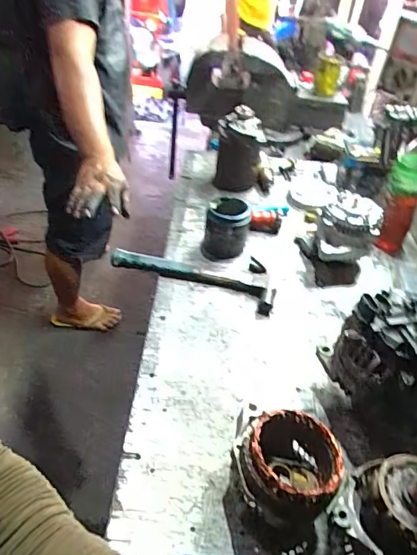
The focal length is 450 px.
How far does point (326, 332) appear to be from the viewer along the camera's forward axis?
82.2 centimetres

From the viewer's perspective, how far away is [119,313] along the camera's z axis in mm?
1973

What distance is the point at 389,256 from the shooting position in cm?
99.0

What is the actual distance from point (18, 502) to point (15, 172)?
2.565 metres

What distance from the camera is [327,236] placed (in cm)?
90.1

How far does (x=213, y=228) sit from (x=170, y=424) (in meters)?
0.434

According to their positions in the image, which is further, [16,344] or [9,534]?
[16,344]

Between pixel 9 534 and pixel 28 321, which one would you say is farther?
pixel 28 321

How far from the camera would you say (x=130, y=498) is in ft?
1.850

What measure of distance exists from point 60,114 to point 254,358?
866 millimetres

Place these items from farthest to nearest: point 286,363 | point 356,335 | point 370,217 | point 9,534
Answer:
1. point 370,217
2. point 286,363
3. point 356,335
4. point 9,534

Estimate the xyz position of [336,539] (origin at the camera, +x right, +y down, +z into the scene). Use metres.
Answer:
(0.155, 0.318, 0.539)

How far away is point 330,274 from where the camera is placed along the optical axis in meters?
0.937

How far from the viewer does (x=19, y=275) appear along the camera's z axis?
220.5 cm

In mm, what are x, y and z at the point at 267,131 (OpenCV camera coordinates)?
(189, -463, 1413)

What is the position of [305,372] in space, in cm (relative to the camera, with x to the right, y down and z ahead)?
(16.0, 15.8, 73.8)

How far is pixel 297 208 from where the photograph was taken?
1.132 metres

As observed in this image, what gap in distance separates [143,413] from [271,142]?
1.039 metres

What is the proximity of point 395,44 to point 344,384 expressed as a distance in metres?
0.814

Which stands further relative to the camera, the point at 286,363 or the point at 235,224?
the point at 235,224

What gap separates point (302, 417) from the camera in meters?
0.562

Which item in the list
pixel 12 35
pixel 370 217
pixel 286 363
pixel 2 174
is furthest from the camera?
pixel 2 174

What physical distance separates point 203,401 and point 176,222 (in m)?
0.515
